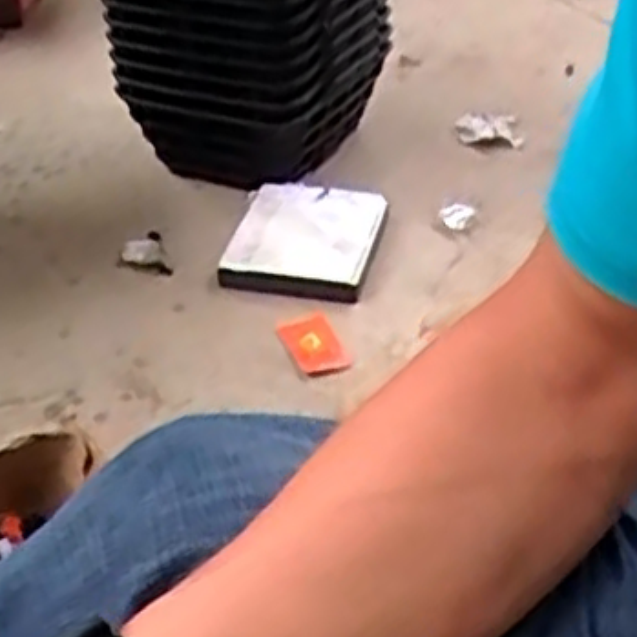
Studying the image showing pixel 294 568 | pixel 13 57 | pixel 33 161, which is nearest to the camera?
pixel 294 568

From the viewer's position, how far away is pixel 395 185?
135.4 cm

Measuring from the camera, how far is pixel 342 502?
14.52 inches

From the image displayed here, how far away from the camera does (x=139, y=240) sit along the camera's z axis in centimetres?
126.3

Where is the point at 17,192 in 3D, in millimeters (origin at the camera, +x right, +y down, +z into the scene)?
(-391, -163, 1409)

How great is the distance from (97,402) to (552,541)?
70.2cm

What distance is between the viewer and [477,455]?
0.367m

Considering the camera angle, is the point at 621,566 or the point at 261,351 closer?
the point at 621,566

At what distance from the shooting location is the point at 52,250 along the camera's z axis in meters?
1.246

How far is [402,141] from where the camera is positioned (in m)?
1.489

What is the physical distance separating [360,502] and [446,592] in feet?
0.134

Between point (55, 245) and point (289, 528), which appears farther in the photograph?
point (55, 245)

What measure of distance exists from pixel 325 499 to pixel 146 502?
0.118 m

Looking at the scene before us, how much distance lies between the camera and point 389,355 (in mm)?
1095

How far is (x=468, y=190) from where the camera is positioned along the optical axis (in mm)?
1367

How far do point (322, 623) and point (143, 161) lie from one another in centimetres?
117.6

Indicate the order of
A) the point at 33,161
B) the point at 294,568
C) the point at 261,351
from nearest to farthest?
1. the point at 294,568
2. the point at 261,351
3. the point at 33,161

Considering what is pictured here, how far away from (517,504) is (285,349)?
2.397 ft

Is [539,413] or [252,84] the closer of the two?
[539,413]

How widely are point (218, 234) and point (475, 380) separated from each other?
901mm

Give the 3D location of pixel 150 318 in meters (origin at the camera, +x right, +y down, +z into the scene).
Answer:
(-0.176, 0.000, 1.135)

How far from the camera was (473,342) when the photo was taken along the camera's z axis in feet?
1.282

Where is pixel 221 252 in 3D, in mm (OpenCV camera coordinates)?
(-108, -73, 1206)
